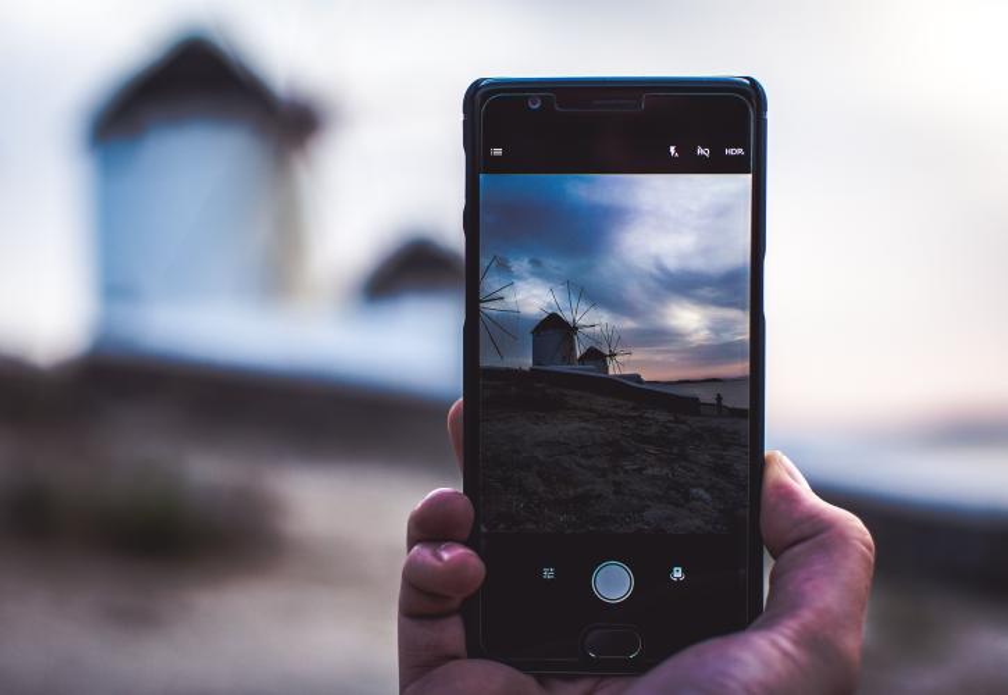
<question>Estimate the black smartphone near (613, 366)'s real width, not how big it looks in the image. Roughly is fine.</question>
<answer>Best guess: 8 centimetres.</answer>
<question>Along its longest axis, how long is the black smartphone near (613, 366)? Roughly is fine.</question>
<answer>15 centimetres or so.</answer>
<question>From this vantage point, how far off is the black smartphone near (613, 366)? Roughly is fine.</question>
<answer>Somewhere near 28 centimetres.</answer>
